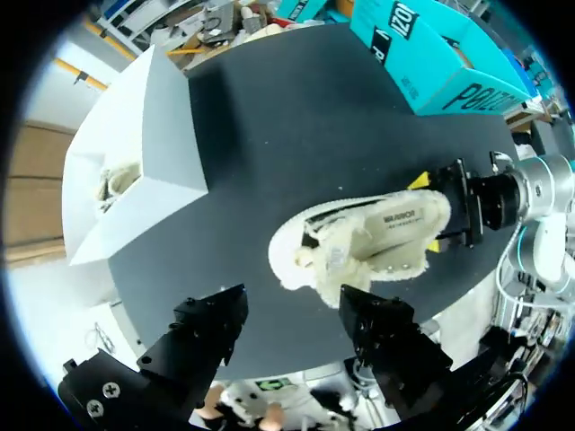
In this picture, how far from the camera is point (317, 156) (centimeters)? Roughly 26.8 centimeters.
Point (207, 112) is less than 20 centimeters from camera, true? No
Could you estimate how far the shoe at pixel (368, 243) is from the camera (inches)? Its depth is about 9.6 inches.
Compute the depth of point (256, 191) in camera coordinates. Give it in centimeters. Close to 27.6 centimeters.
